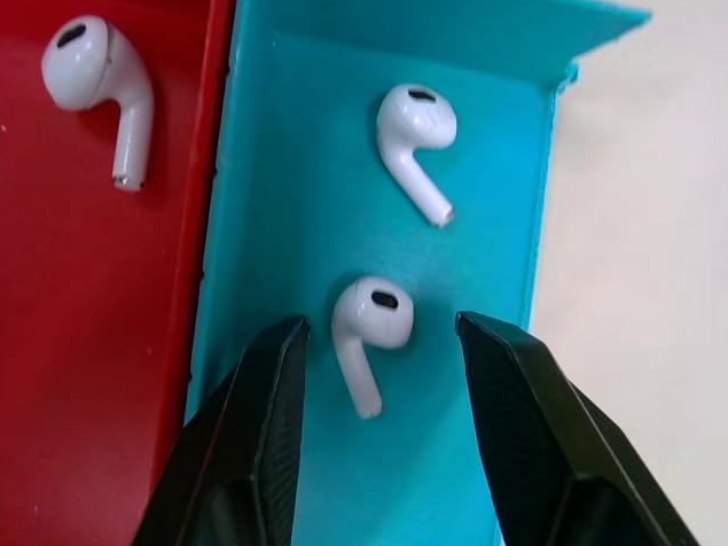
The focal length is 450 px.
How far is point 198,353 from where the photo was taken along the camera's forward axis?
8.1cm

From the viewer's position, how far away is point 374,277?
113mm

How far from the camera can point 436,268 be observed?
122mm

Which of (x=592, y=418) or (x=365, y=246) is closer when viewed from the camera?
(x=592, y=418)

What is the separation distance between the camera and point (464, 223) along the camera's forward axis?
123 millimetres

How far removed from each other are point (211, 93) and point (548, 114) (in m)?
0.091

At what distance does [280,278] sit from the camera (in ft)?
0.375

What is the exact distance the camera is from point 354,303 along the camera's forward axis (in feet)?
0.355

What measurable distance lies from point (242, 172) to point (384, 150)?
0.129 feet

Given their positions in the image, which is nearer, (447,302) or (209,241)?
(209,241)

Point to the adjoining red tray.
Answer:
[91, 341]

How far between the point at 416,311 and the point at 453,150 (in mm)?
44

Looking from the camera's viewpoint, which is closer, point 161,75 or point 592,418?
point 592,418

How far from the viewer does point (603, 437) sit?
62 mm

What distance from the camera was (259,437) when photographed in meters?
0.061

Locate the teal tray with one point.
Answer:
[283,168]

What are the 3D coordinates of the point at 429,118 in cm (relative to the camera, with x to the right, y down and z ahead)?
(1.6, -3.7, 10.9)

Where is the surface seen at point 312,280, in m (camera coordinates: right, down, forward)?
(-0.013, 0.002, 0.116)
